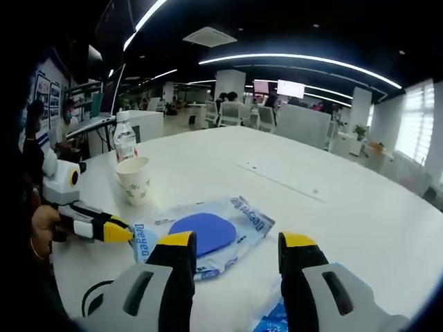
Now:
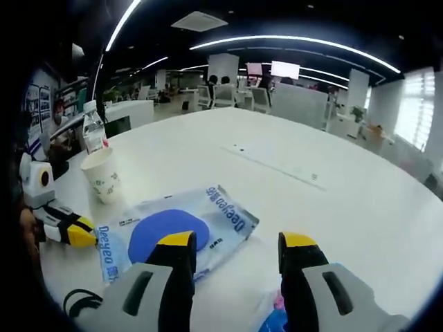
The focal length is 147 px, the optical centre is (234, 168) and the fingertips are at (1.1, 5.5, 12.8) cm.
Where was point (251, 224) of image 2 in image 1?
[269, 225]
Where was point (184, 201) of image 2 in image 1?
[214, 207]
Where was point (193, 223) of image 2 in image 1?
[222, 224]
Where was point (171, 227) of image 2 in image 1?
[204, 227]
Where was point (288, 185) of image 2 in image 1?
[294, 198]
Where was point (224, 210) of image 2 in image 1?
[247, 215]
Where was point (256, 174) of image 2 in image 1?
[267, 188]
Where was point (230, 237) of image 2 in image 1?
[252, 235]
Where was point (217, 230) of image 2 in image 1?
[242, 229]
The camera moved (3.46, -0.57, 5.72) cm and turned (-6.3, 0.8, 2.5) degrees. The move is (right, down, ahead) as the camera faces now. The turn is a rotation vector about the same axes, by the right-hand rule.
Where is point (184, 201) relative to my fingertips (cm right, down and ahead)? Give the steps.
In image 1: (214, 207)
Lens distortion: small
Without the rotation = (214, 207) rotated by (6.3, -0.8, -2.5) degrees = (214, 191)
Disparity in x = 214 - 184 = 30 px
Pixels from centre = 214 - 234 = -20 px
Depth = (focal length * move right - pixels from centre * move ahead) / disparity = (147 * 3.46 - (-20) * 5.72) / 30 = (508.62 - (-114.4)) / 30 = 623.02 / 30 = 20.8 cm
Right of the camera: about -7.5 cm
Down from the camera: about 5.0 cm
From the fingertips = (right, down, depth) - fingertips = (-7.5, 5.0, 20.8) - (1.1, 5.5, 12.8) = (-8.6, -0.5, 8.0) cm
Would closing now pinch that exact spot? no
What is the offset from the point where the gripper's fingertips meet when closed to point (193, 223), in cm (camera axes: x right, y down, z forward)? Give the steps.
In image 1: (222, 224)
Lens distortion: too large to triangulate
Depth: about 17.1 cm
Right of the camera: about -5.1 cm
Down from the camera: about 6.9 cm
From the fingertips = (right, down, depth) - fingertips = (-5.1, 6.9, 17.1) - (1.1, 5.5, 12.8) = (-6.2, 1.4, 4.3) cm
Would closing now pinch that exact spot? no
